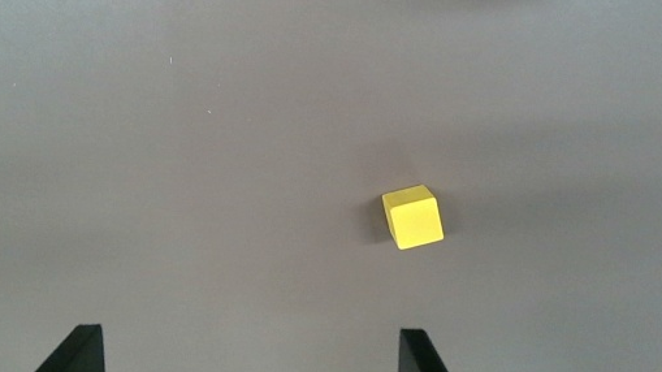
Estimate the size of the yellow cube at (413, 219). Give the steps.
Real size: about 6.3 cm
Edge pixels: (406, 188), (420, 245)
Size in the image = sqrt((420 - 406)^2 + (245 - 188)^2) = 59 px
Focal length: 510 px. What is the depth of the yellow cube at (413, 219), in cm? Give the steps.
Distance from the camera = focal length * real size / size in the image = 510 * 6.3 / 59 = 54.5 cm
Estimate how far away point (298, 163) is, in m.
0.56
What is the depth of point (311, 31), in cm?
52.5
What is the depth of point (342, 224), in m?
0.58
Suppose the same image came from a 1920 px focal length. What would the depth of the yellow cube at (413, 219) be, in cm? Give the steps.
Distance from the camera = focal length * real size / size in the image = 1920 * 6.3 / 59 = 205.0 cm
